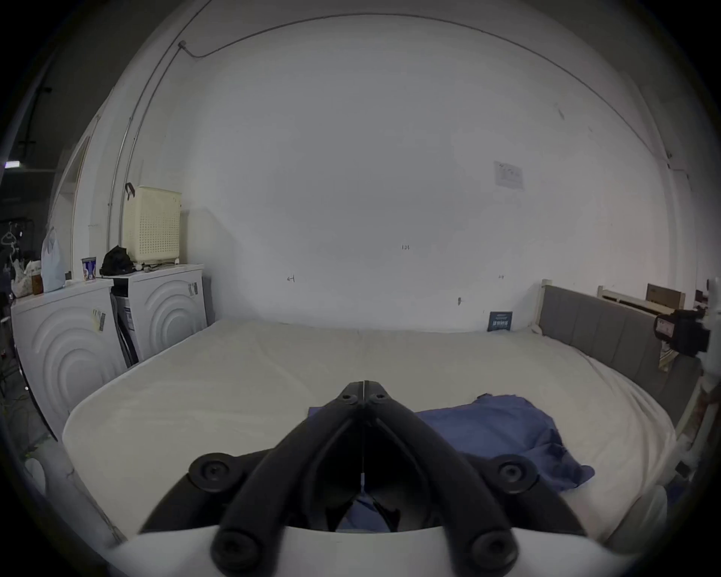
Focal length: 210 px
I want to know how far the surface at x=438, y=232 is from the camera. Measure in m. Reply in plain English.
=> The surface at x=438, y=232 is at a depth of 1.109 m.
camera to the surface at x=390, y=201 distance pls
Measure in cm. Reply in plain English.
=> Measured from the camera, the surface at x=390, y=201 is 110.0 cm away.
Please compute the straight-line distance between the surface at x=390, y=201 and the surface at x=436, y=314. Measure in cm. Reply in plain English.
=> The surface at x=390, y=201 and the surface at x=436, y=314 are 68.4 cm apart.
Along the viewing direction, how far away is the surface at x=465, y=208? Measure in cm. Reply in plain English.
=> The range from the camera to the surface at x=465, y=208 is 107.3 cm.
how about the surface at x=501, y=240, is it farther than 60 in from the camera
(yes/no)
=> no
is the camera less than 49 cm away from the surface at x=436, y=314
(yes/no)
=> no
